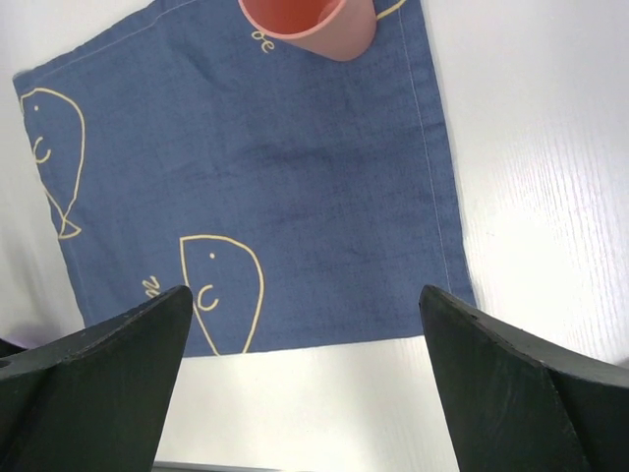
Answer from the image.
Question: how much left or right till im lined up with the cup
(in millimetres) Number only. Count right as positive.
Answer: 19

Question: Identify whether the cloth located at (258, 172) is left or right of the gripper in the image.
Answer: left

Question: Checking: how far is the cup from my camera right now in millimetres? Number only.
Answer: 270

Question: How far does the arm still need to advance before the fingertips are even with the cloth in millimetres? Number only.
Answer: 245

